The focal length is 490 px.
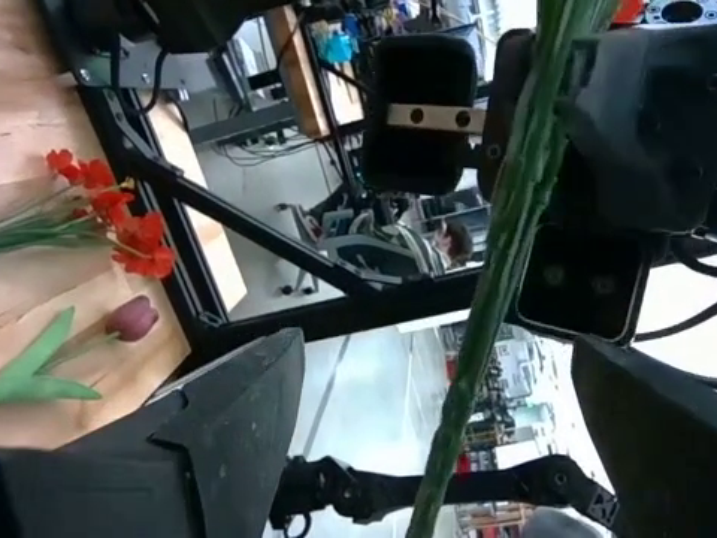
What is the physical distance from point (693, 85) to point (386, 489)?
577mm

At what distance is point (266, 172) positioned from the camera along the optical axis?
3.245m

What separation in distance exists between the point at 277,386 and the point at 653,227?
0.122m

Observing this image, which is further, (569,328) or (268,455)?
(569,328)

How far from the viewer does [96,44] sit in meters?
0.502

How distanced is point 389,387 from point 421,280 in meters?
4.640

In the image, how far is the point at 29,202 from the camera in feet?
1.392

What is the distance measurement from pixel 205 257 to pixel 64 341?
0.225m

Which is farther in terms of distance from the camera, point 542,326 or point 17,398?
point 17,398

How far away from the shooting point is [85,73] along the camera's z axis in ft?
1.615

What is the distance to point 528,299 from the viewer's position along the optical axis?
0.190 meters

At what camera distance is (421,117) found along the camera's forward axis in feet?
0.646

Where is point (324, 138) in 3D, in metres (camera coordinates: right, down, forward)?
(-0.104, -0.419, 1.570)

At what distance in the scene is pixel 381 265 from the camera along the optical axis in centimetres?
285.1

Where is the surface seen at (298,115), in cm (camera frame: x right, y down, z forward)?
(-17.8, -46.2, 148.5)

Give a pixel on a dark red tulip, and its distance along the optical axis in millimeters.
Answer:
(130, 317), 470 millimeters

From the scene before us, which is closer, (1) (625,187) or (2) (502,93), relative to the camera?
(1) (625,187)

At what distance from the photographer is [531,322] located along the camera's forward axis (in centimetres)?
19.0
